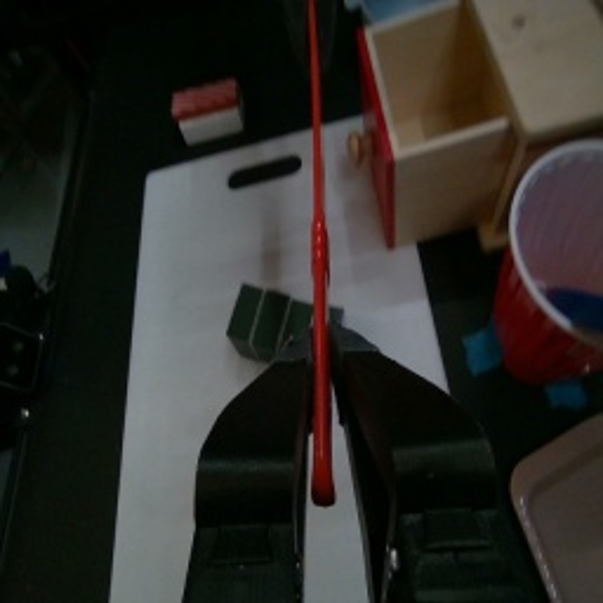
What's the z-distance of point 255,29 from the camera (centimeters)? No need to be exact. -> around 42 cm
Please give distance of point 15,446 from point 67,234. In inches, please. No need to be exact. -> around 6 in
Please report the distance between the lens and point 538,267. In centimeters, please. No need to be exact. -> around 25 cm
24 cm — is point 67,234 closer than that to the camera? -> no
